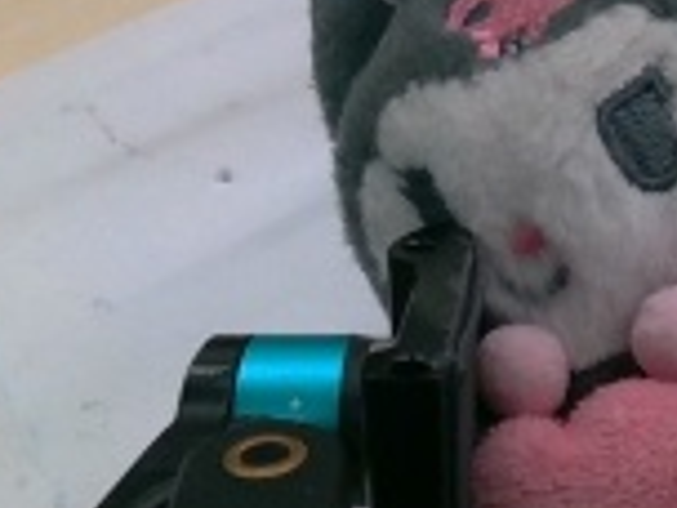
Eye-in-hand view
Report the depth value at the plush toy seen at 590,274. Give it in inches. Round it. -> Close to 3 inches.
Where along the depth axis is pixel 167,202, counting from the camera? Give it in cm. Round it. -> Pixel 167,202 sits about 33 centimeters away.
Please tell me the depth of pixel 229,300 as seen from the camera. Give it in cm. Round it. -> Its depth is about 31 centimeters.
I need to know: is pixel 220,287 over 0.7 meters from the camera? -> No
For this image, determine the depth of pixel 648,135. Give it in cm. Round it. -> The camera is 8 centimeters from pixel 648,135.
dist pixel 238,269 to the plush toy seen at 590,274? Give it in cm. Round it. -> My estimate is 24 centimeters.
